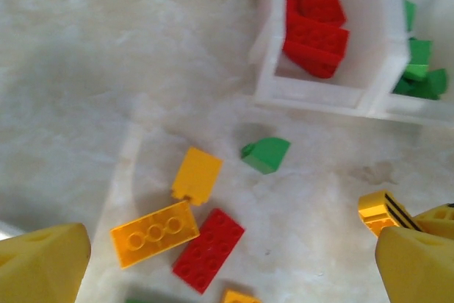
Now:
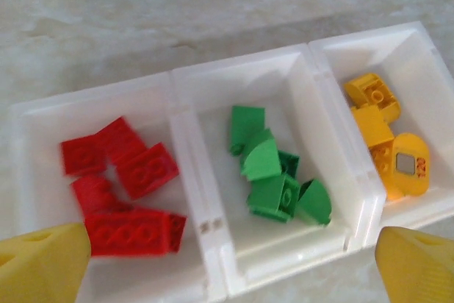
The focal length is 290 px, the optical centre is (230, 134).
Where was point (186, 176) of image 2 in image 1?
[385, 5]
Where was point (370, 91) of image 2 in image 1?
out of view
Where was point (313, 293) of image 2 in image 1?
[407, 153]
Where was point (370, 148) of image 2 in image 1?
out of view
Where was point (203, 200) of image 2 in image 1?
[394, 24]
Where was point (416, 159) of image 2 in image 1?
out of view
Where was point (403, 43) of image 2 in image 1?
out of view
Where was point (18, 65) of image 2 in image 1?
out of view
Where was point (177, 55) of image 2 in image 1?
out of view
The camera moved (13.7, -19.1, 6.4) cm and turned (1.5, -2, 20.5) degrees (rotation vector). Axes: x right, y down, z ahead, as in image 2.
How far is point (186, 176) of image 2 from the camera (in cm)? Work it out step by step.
Match in image 1: (385, 5)
Lens distortion: small
With the camera's turn undone = (385, 5) rotated by (-1.5, 2, -20.5) degrees = (342, -36)
Shift in y = -36 - 176 = -212 px
Pixels from centre = -36 - 134 = -170 px
Depth = (focal length · move down - pixels from centre · move ahead) / shift = (290 · (-19.1) - (-170) · 6.4) / (-212) = (-5539 - (-1088)) / (-212) = -4451 / (-212) = 21.0 cm
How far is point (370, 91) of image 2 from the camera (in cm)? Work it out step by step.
Match in image 1: out of view, so can't triangulate
Depth by eye ≈ 31.7 cm
